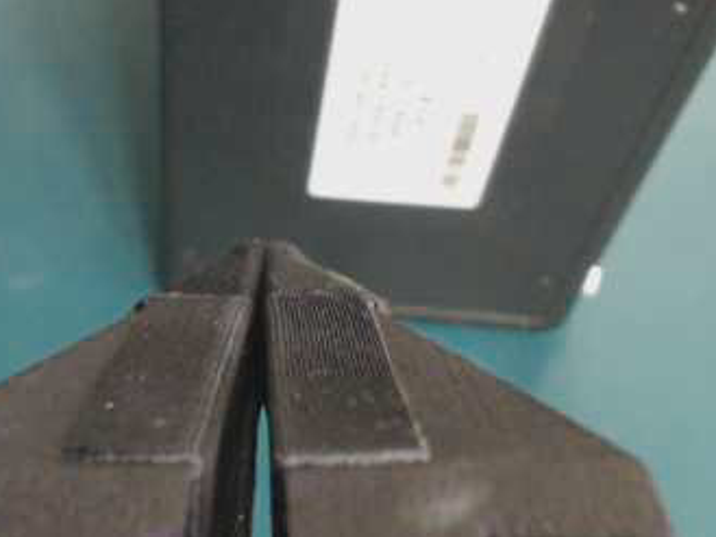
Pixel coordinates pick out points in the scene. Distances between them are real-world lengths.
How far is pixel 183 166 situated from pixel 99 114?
113 mm

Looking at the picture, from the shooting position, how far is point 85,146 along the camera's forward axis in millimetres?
432

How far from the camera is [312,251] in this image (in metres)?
0.37

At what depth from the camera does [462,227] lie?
358mm

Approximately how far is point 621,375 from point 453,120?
0.424 ft

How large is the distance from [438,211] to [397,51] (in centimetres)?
6.7

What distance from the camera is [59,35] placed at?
452 mm

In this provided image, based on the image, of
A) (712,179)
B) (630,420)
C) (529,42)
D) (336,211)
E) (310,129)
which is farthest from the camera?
(712,179)

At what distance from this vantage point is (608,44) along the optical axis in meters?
0.29

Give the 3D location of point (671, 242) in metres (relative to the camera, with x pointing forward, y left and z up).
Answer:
(0.437, -0.098, 0.008)

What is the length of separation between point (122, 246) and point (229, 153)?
9.8cm

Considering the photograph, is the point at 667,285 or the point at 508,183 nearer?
the point at 508,183

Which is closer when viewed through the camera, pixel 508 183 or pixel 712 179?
pixel 508 183

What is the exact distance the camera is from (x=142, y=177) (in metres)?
0.43

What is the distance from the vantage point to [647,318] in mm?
422

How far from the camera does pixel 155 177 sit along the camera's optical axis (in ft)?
1.41

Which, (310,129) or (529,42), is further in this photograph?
(310,129)

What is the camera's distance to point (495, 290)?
1.276ft

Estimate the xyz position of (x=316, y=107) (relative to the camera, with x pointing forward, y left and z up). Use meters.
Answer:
(0.312, 0.009, 0.036)

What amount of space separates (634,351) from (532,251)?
6.7 centimetres

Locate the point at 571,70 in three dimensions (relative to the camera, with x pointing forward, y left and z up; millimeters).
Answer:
(298, -46, 42)

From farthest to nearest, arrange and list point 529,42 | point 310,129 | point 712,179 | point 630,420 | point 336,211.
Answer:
1. point 712,179
2. point 630,420
3. point 336,211
4. point 310,129
5. point 529,42
